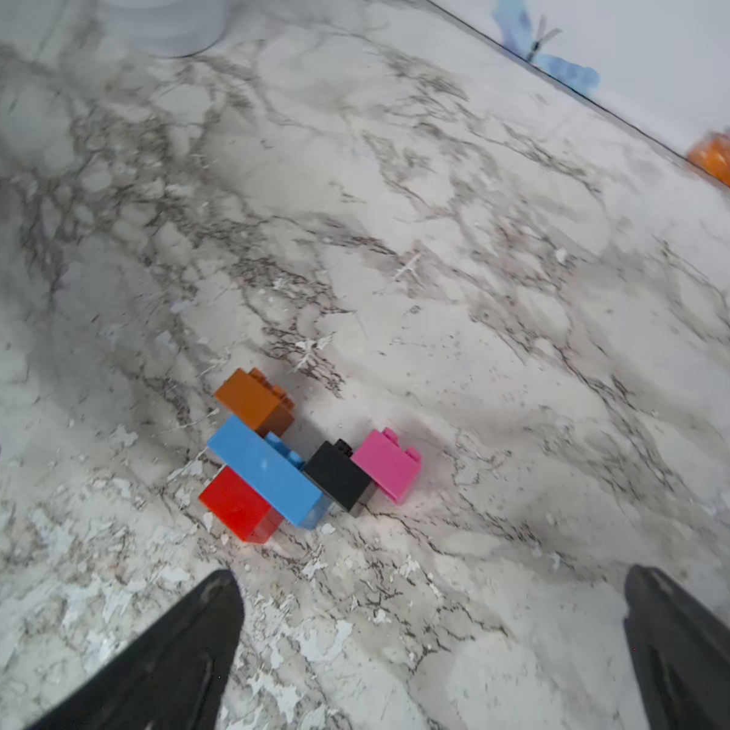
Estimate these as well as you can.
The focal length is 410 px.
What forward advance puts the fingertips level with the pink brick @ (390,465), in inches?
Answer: About 4.0in
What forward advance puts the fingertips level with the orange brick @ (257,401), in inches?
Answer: About 4.8in
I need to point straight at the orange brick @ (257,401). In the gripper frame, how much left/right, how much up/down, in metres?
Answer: 0.091m left and 0.027m down
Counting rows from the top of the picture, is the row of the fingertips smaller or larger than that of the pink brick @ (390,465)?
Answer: Larger
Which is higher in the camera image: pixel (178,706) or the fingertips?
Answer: The fingertips
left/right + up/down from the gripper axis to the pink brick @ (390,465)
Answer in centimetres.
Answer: 1.8cm left and 4.8cm down
